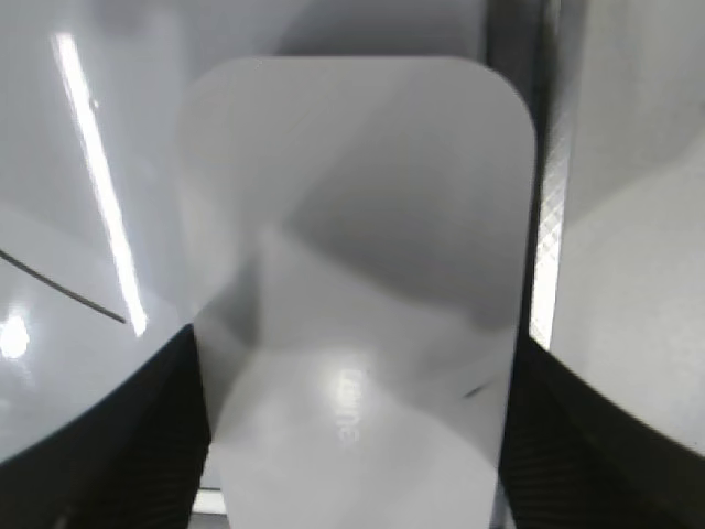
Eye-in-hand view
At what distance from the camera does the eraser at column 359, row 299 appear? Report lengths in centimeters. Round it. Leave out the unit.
10
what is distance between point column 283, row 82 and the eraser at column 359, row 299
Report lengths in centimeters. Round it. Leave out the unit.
4
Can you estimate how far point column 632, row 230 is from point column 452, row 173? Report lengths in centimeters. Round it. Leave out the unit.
6
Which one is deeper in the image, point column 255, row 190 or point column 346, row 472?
point column 346, row 472
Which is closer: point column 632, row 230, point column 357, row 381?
point column 357, row 381
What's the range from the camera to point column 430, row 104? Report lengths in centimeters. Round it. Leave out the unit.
9
